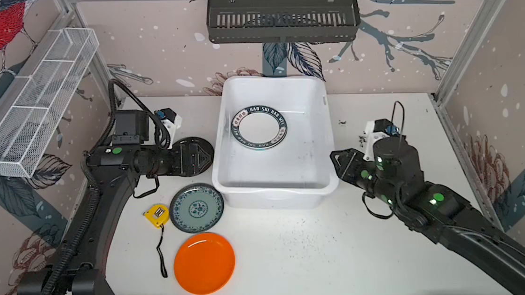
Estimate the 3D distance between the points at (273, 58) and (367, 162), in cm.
59.7
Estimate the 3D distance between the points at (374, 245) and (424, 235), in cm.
36.1
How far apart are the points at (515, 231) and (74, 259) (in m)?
1.041
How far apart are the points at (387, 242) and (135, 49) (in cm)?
95.4
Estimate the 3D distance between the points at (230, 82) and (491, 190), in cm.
84.8
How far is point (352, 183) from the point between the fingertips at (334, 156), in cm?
10.4
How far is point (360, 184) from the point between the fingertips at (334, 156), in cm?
11.0
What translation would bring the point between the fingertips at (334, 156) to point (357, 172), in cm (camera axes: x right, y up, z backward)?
2.2, -2.3, 10.6
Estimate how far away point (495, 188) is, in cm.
98.8
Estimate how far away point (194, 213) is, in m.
0.952
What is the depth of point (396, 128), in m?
0.666
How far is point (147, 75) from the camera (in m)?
1.215
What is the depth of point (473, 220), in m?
0.511
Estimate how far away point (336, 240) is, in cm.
89.6
